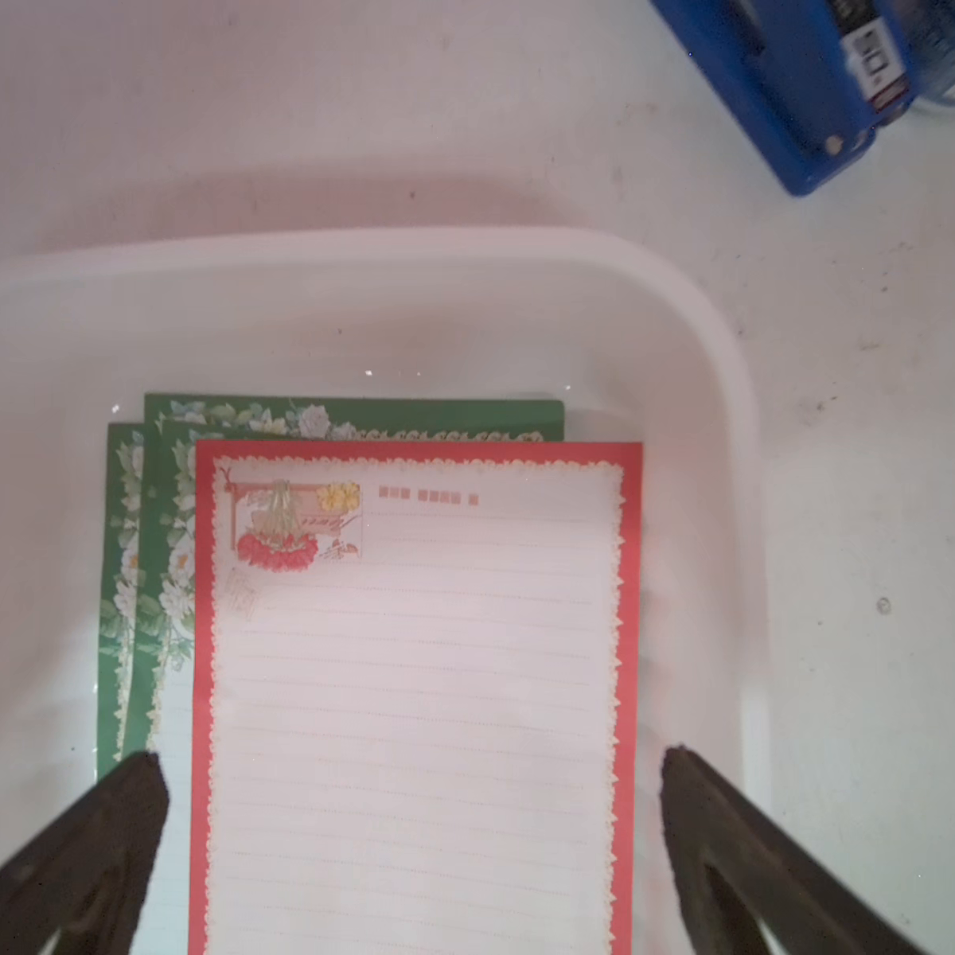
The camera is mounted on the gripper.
1. Which way should you move, and how far in each direction, so you point directly at the blue stapler at (805, 64), in inches? Format: JSON Use signs: + is right and up.
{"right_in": 5.2, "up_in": 4.9}
2. Determine the axial distance between the fingertips and the blue stapler at (805, 64). Give it in inches. Format: JSON
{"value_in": 6.4}
